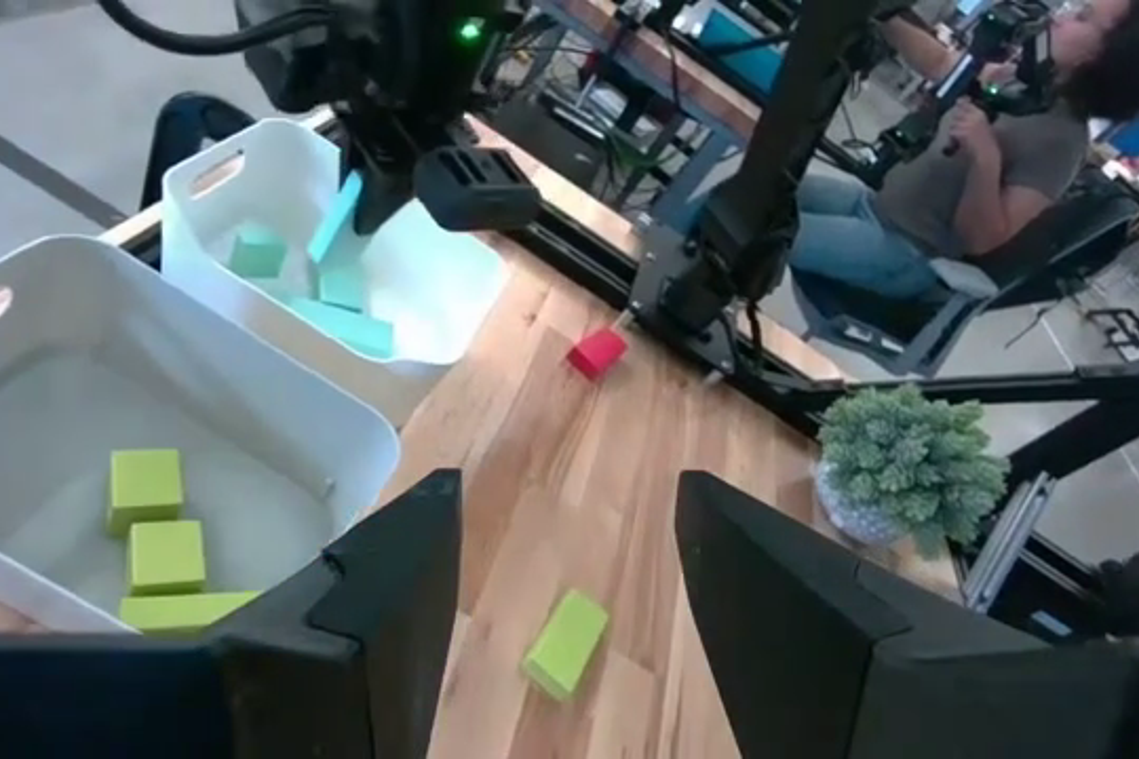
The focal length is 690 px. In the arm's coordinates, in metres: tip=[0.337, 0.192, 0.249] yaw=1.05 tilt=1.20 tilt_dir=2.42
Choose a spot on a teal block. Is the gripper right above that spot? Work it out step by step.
Teal block: at (258, 245)
Going straight down, the gripper lands: below the picture
Gap right in the picture ≈ -0.094 m
Gap up in the picture ≈ 0.328 m
Picture right, in the arm's axes = (cos(yaw), sin(yaw)) = (cos(1.05), sin(1.05)) = (0.498, 0.867)
Picture up, in the arm's axes = (-sin(yaw), cos(yaw)) = (-0.867, 0.498)
Move = gap right × picture right + gap up × picture up = -0.094 × (0.498, 0.867) + 0.328 × (-0.867, 0.498) = (-0.331, 0.082) m
Goal = tip + move = (0.337, 0.192) + (-0.331, 0.082) = (0.006, 0.274) m
Distance to move = √((-0.331)² + 0.082²) = 0.341 m
Lined up (within 0.02 m)? 0.341 ≥ 0.02, so no
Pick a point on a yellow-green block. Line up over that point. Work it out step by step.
Yellow-green block: at (572, 631)
Going straight down, the gripper lands: below the picture
Gap right in the picture ≈ 0.151 m
Gap up in the picture ≈ 0.124 m
Picture right, in the arm's axes = (cos(yaw), sin(yaw)) = (cos(1.05), sin(1.05)) = (0.498, 0.867)
Picture up, in the arm's axes = (-sin(yaw), cos(yaw)) = (-0.867, 0.498)
Move = gap right × picture right + gap up × picture up = 0.151 × (0.498, 0.867) + 0.124 × (-0.867, 0.498) = (-0.032, 0.193) m
Goal = tip + move = (0.337, 0.192) + (-0.032, 0.193) = (0.305, 0.385) m
Distance to move = √((-0.032)² + 0.193²) = 0.196 m
Lined up to begin with (within 0.02 m)? 0.196 ≥ 0.02, so no
